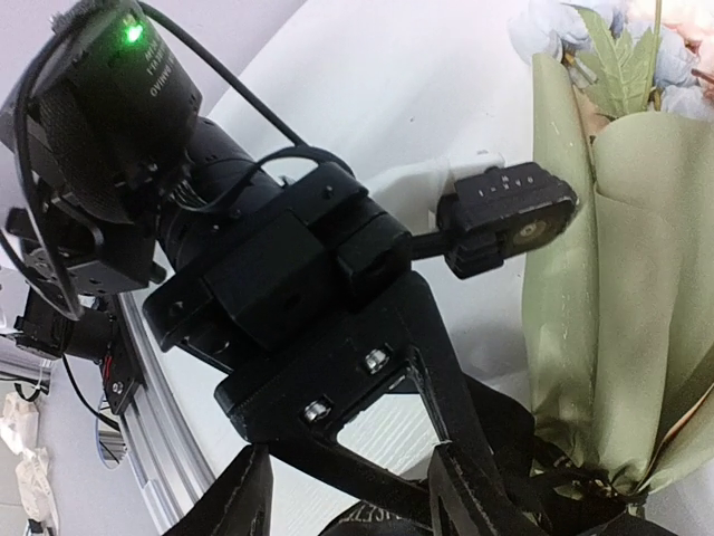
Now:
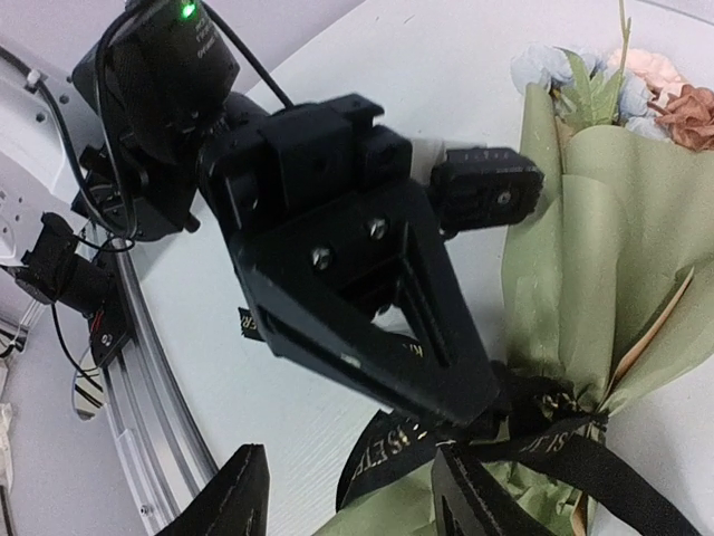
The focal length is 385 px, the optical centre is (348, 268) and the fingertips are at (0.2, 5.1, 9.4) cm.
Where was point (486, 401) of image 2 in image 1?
out of view
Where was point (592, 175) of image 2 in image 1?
[632, 188]
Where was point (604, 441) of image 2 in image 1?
[643, 514]
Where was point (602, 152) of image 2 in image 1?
[644, 152]
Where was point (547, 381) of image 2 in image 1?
[576, 471]
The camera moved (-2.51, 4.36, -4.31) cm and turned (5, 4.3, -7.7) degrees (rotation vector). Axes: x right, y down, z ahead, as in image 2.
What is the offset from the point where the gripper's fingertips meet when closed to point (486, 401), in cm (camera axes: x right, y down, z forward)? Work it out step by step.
Match in image 1: out of view, so can't triangulate
Estimated depth ≈ 9.8 cm
Right of the camera ≈ 3.8 cm
Down from the camera ≈ 3.7 cm
Offset = (right, down, depth) - fingertips = (3.8, 3.7, 9.8) - (0.2, 5.1, 9.4) = (3.6, -1.4, 0.4) cm
Between the fingers? maybe
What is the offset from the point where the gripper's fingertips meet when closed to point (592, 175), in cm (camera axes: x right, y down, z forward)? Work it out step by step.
Match in image 1: (632, 188)
Lens distortion: too large to triangulate
Estimated depth ≈ 17.8 cm
Right of the camera ≈ 13.4 cm
Down from the camera ≈ -5.1 cm
Offset = (right, down, depth) - fingertips = (13.4, -5.1, 17.8) - (0.2, 5.1, 9.4) = (13.2, -10.2, 8.4) cm
Between the fingers? no
